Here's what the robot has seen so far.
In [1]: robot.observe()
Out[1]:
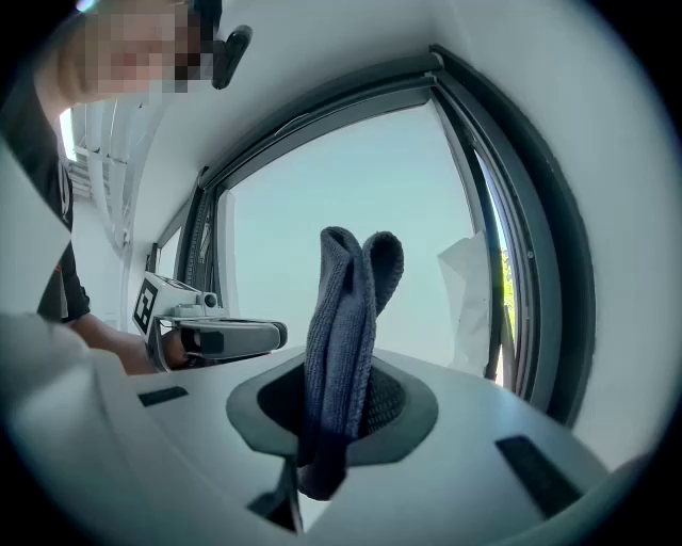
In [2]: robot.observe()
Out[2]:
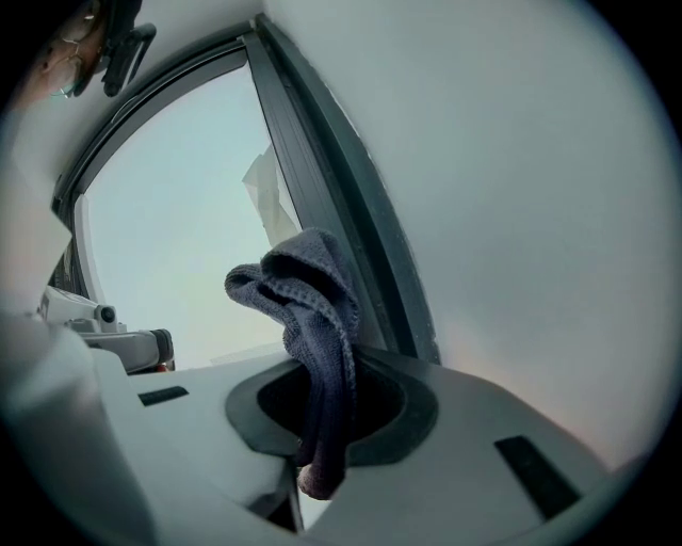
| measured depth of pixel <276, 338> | 316 millimetres |
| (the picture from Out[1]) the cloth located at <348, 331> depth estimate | 76 millimetres |
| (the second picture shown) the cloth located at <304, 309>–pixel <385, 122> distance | 124 millimetres |
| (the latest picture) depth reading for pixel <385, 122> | 76 millimetres |
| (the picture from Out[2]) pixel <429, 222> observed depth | 87 millimetres |
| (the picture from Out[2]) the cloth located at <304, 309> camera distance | 89 millimetres |
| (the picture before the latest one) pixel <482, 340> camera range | 196 millimetres |
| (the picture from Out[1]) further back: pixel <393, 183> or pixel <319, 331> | pixel <393, 183> |
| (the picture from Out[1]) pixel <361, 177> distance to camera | 344 millimetres |
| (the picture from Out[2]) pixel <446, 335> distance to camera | 101 millimetres |
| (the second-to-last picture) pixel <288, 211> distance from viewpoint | 419 millimetres |
